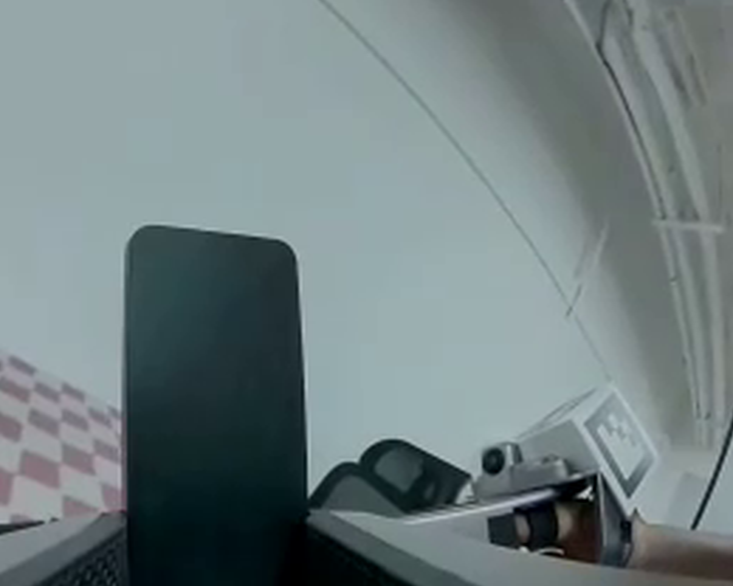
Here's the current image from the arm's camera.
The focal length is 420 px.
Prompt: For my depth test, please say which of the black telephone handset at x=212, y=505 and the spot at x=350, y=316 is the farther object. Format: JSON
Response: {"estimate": "spot at x=350, y=316"}

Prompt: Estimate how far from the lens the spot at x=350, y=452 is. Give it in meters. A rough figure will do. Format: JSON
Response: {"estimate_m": 1.42}

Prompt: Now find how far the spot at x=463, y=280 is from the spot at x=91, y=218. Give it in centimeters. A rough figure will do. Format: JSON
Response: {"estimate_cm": 130}

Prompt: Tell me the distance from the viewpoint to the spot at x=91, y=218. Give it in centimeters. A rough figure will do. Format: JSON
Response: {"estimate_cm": 85}

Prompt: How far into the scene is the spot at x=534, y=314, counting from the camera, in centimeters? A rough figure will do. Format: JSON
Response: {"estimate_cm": 201}

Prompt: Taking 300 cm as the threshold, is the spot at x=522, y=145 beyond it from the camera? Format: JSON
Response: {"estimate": false}

